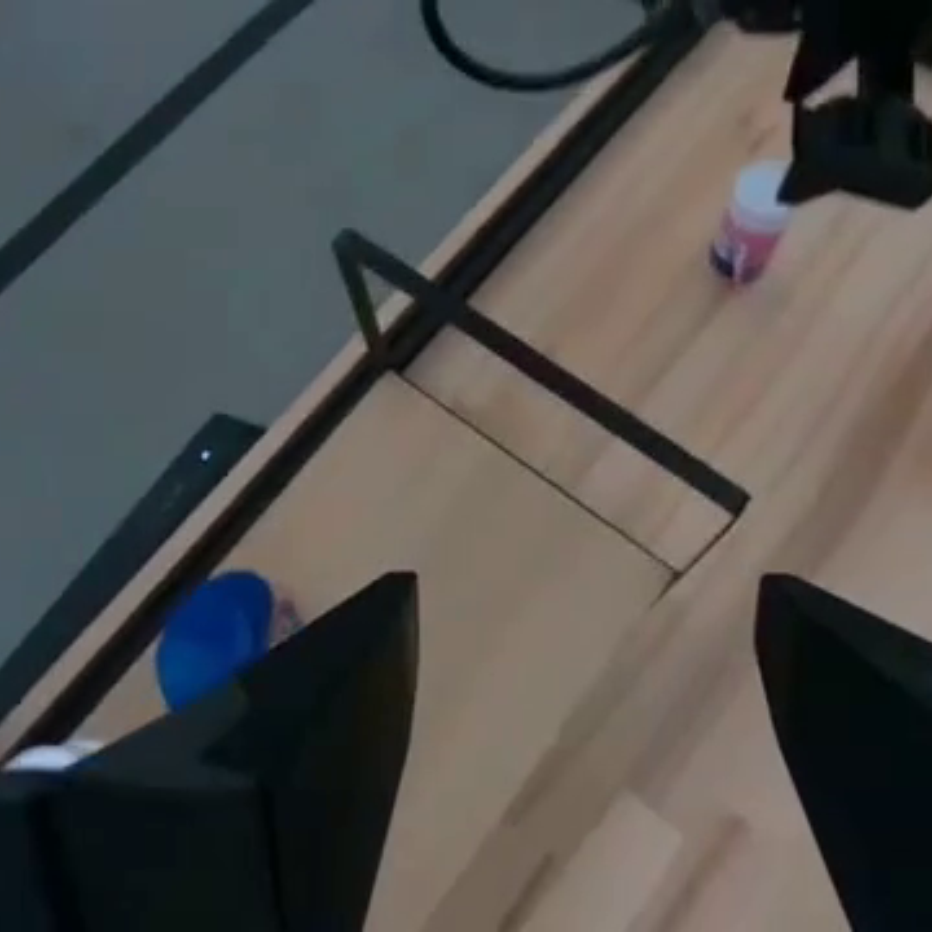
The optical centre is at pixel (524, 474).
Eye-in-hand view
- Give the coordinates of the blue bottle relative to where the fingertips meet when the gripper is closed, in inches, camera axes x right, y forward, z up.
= [-5.4, 9.3, -1.9]
